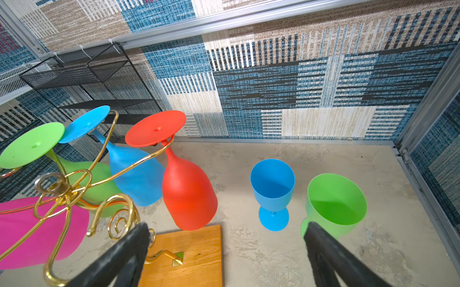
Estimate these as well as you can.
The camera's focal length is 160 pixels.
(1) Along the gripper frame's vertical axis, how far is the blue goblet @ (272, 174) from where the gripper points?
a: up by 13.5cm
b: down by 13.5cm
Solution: b: down by 13.5cm
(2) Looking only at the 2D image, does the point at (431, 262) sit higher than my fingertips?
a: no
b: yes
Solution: a: no
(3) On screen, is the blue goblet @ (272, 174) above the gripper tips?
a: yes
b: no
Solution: a: yes
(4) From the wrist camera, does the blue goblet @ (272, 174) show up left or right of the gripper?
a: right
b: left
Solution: a: right
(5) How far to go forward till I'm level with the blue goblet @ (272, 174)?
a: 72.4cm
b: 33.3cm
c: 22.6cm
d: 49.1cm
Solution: c: 22.6cm
